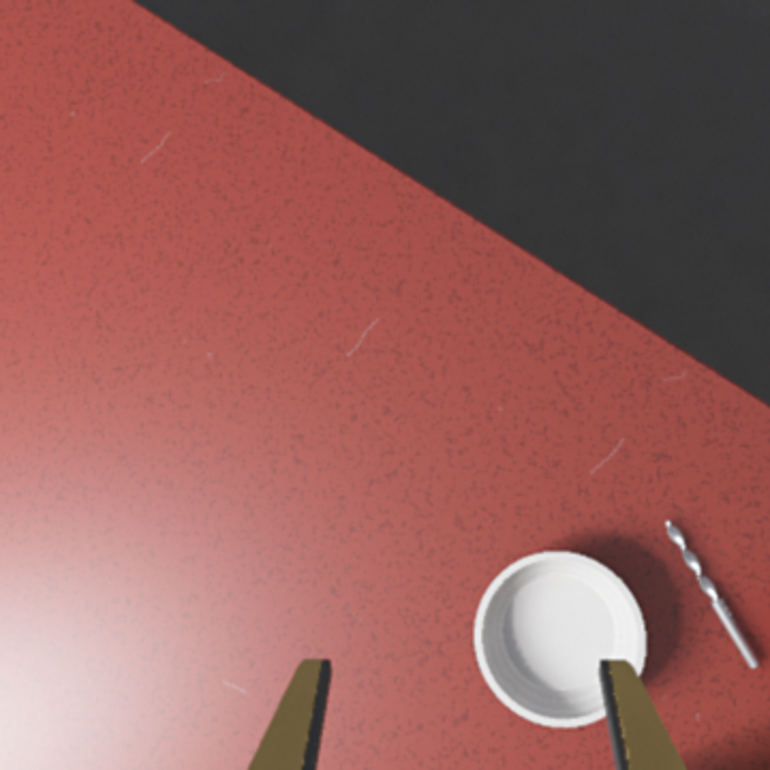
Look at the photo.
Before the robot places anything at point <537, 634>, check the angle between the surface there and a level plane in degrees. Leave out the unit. 0
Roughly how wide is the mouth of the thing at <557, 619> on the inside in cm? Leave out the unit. 7.6
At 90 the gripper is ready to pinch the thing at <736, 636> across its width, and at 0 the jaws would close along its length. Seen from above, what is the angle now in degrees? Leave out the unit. 61
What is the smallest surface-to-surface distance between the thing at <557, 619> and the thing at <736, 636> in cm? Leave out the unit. 3.6
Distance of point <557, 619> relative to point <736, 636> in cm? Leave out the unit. 8.8
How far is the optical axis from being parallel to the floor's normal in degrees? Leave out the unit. 15
